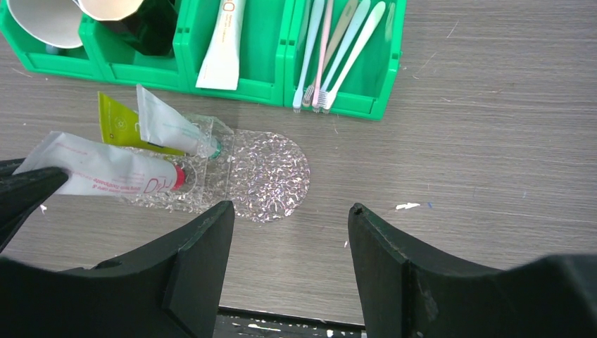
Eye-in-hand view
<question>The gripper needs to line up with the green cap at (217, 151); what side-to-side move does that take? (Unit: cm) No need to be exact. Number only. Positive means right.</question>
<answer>-9</answer>
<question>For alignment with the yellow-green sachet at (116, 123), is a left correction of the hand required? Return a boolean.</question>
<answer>True</answer>
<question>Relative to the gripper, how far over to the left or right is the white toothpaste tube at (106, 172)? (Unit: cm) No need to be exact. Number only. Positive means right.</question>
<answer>-13</answer>
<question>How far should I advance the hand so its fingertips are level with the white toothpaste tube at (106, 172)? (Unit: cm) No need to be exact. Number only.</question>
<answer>5</answer>
